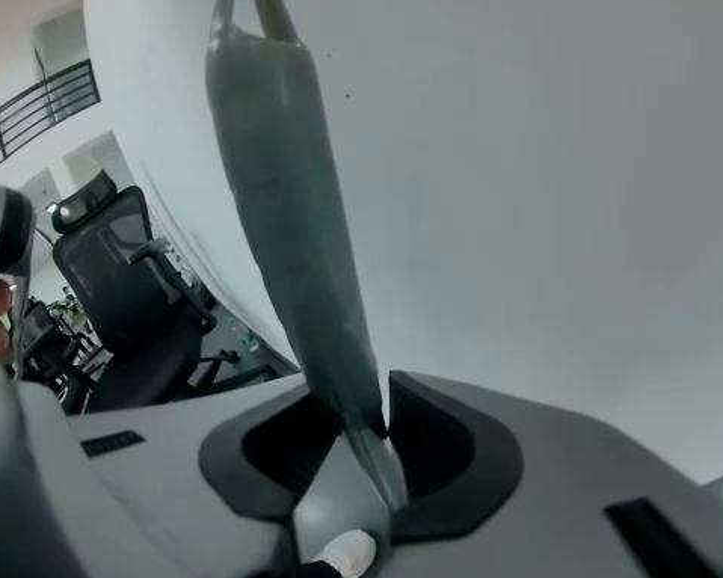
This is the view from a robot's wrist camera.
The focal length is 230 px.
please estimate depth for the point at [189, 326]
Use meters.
0.709 meters
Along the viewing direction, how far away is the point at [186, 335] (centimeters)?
66.2 centimeters
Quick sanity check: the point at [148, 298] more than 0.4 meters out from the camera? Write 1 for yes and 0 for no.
1
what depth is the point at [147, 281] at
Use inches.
30.1 inches
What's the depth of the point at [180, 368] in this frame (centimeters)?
53.7 centimeters
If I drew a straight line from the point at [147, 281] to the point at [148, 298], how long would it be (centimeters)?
7.2 centimeters
